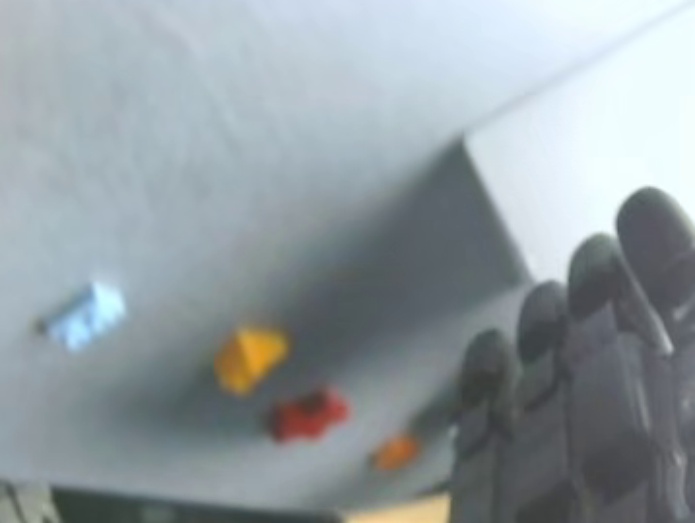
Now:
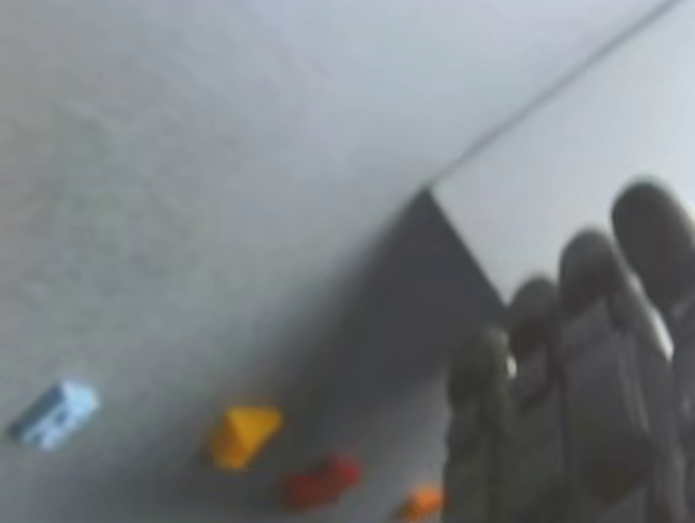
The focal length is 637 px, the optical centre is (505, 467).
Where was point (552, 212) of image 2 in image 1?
[575, 175]
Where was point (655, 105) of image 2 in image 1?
[679, 87]
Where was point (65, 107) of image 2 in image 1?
[149, 20]
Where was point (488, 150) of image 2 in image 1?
[520, 109]
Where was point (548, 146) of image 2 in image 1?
[577, 113]
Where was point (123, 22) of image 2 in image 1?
out of view
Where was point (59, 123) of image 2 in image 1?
[140, 34]
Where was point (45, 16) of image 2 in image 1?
out of view
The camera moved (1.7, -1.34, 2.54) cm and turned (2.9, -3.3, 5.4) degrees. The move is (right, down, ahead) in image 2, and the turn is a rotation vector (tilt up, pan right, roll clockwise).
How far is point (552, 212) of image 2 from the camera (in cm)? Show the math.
Match in image 1: (575, 175)
Lens distortion: small
With the camera's turn undone = (575, 175) rotated by (-2.9, 3.3, -5.4) degrees = (584, 204)
Disparity in x = 584 - 552 = 32 px
Pixels from centre = 584 - 505 = 79 px
Depth = (focal length * move right - pixels from centre * move ahead) / disparity = (637 * 1.7 - 79 * 2.54) / 32 = (1082.9 - 200.66) / 32 = 882.24 / 32 = 27.6 cm
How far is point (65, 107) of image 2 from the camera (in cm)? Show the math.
Match in image 1: (149, 20)
Lens distortion: small
With the camera's turn undone = (149, 20) rotated by (-2.9, 3.3, -5.4) degrees = (170, 110)
Disparity in x = 170 - 65 = 105 px
Pixels from centre = 170 - 505 = -335 px
Depth = (focal length * move right - pixels from centre * move ahead) / disparity = (637 * 1.7 - (-335) * 2.54) / 105 = (1082.9 - (-850.9)) / 105 = 1933.8 / 105 = 18.4 cm
